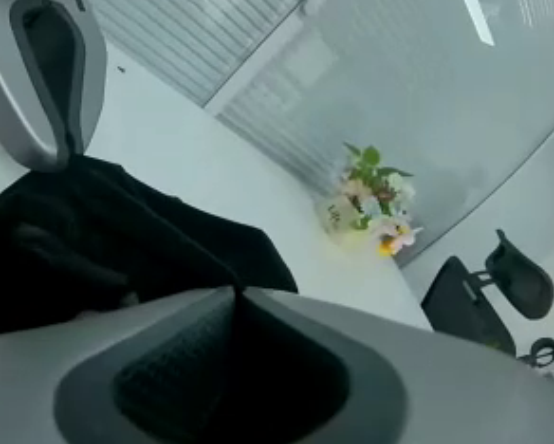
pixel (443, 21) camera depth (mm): 493
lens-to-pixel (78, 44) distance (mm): 115
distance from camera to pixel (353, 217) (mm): 558
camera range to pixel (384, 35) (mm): 491
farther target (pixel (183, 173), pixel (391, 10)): pixel (391, 10)
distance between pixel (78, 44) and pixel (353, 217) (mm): 521
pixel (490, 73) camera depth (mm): 632
